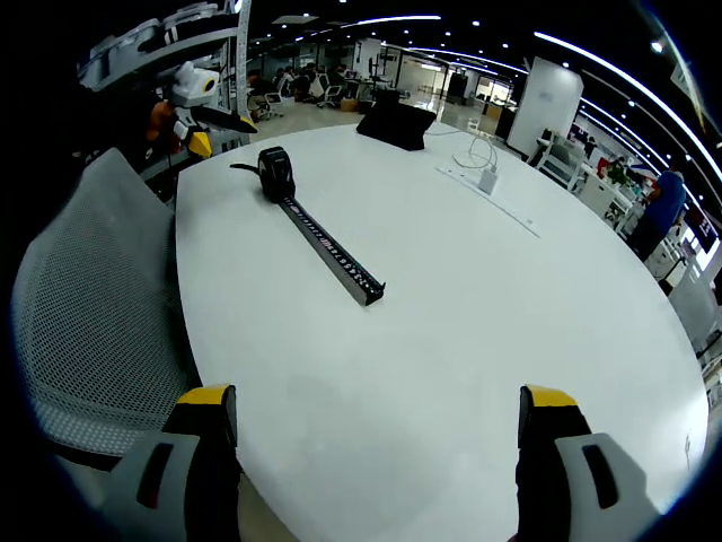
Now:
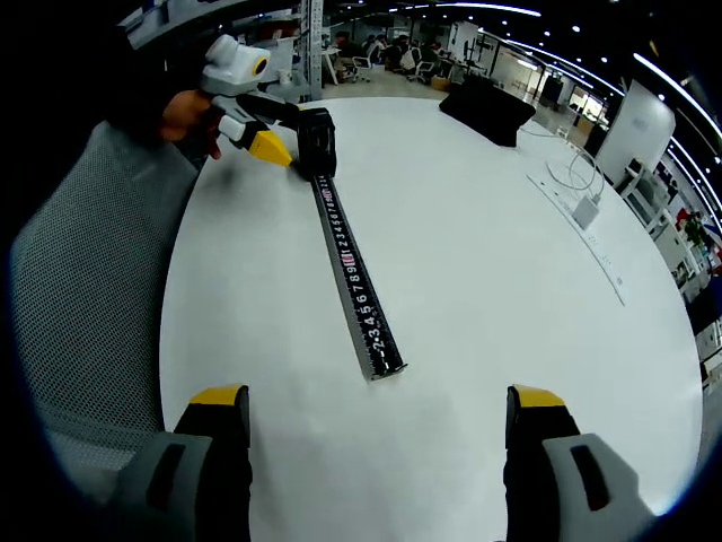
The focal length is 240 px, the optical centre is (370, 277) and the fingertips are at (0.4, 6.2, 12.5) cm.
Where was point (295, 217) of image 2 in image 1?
[273, 231]
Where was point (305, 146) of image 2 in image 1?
[270, 177]
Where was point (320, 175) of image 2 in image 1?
[285, 197]
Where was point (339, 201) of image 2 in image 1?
[306, 212]
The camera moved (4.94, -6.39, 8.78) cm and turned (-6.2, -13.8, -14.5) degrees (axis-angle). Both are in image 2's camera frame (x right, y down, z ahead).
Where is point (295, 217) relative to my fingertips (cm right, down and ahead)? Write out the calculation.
Same point in image 1: (273, 231)
Lens distortion: small
With the camera's turn undone = (273, 231) rotated by (6.2, 13.8, 14.5) degrees = (350, 192)
Shift in x = 350 - 295 = 55 px
Pixels from centre = 350 - 370 = -20 px
Depth = (focal length * move right - pixels from centre * move ahead) / shift = (240 * 4.94 - (-20) * 8.78) / 55 = (1185.6 - (-175.6)) / 55 = 1361.2 / 55 = 24.7 cm
Right of the camera ~ -8.2 cm
Down from the camera ~ -6.5 cm
Offset = (right, down, depth) - fingertips = (-8.2, -6.5, 24.7) - (0.4, 6.2, 12.5) = (-8.6, -12.7, 12.2) cm
Would closing now pinch that exact spot? no
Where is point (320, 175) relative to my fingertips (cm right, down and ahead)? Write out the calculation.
Same point in image 1: (285, 197)
Lens distortion: too large to triangulate
Depth ~ 27.5 cm
Right of the camera ~ -6.1 cm
Down from the camera ~ -12.7 cm
Offset = (right, down, depth) - fingertips = (-6.1, -12.7, 27.5) - (0.4, 6.2, 12.5) = (-6.5, -18.9, 15.0) cm
Would closing now pinch that exact spot? no
